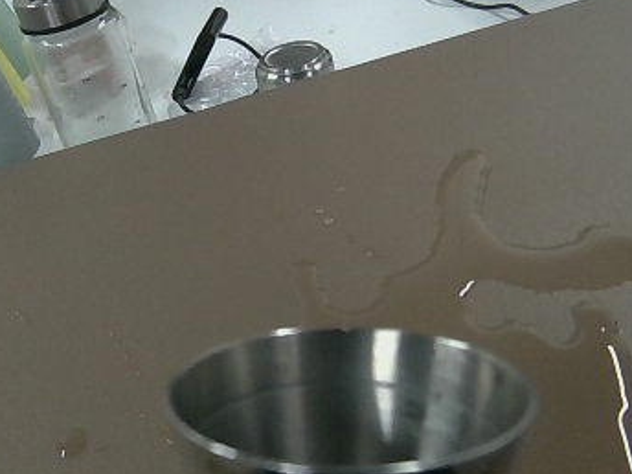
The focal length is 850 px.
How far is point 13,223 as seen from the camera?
0.395 meters

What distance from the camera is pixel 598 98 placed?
1.271 ft

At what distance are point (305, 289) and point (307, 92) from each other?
159 mm

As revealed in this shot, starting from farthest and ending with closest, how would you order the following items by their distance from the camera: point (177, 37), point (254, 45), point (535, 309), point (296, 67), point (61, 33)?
point (177, 37) → point (254, 45) → point (296, 67) → point (61, 33) → point (535, 309)

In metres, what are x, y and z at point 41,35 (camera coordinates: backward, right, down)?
(-0.462, -0.151, -0.111)

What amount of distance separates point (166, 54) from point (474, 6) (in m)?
0.285

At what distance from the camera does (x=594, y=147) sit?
1.171 feet

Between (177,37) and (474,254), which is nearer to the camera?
(474,254)

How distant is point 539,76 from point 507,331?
0.572ft

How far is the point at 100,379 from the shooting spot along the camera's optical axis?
0.983 feet

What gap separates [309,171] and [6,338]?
0.482 ft

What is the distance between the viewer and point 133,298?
333 mm

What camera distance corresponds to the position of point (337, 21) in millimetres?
783

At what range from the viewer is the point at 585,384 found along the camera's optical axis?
0.260 metres

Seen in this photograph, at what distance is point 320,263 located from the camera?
0.330m

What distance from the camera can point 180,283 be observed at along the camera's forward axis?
0.335 meters

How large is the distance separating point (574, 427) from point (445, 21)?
547 millimetres

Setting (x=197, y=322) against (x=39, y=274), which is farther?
(x=39, y=274)

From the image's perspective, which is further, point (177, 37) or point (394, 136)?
point (177, 37)

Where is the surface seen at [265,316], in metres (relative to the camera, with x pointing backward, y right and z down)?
(-0.310, -0.018, 0.029)

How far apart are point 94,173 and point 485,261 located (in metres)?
0.205

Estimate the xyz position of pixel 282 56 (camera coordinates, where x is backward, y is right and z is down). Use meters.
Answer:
(-0.612, -0.024, -0.130)

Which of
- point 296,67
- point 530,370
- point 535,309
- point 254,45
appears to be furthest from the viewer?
point 254,45
